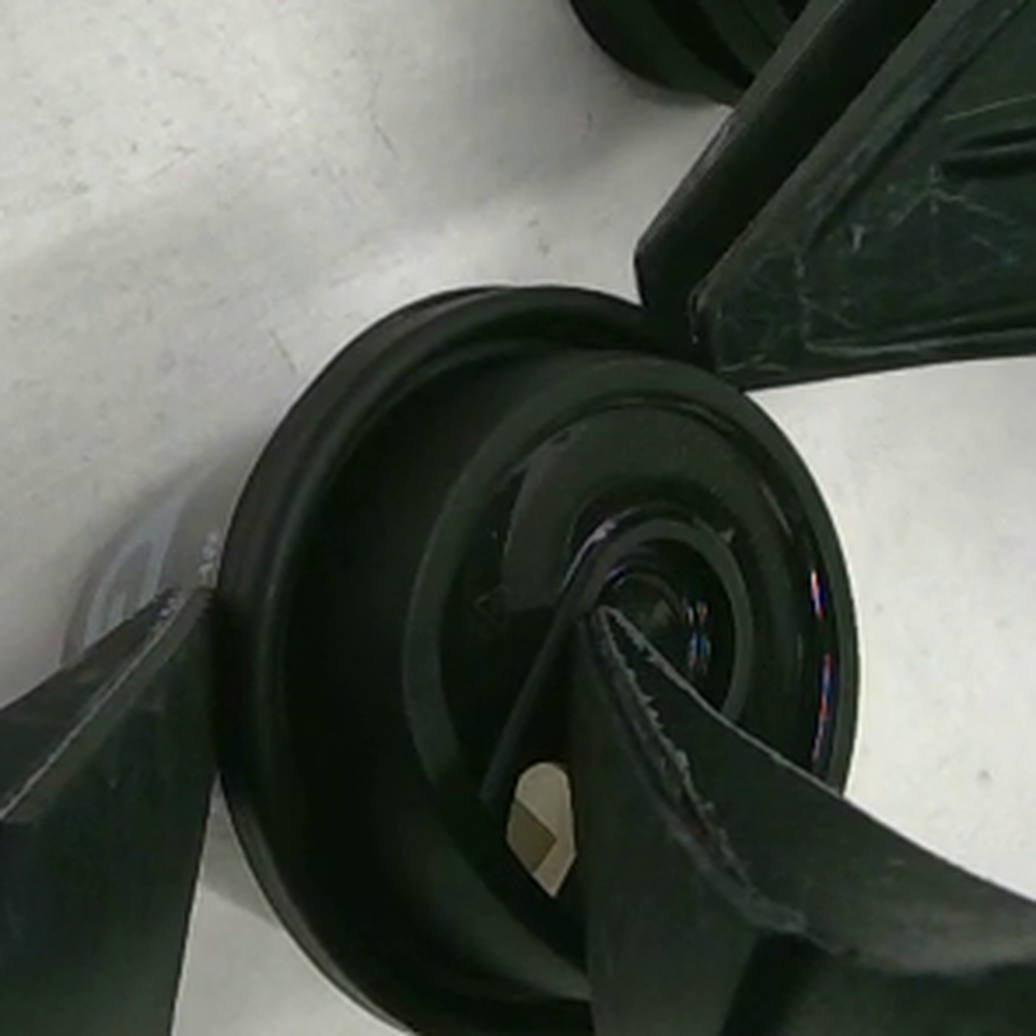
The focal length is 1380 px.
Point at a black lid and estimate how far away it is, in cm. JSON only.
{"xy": [407, 547], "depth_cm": 13.4}
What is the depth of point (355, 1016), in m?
0.244
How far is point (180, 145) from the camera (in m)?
0.251
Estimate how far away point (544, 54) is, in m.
0.306
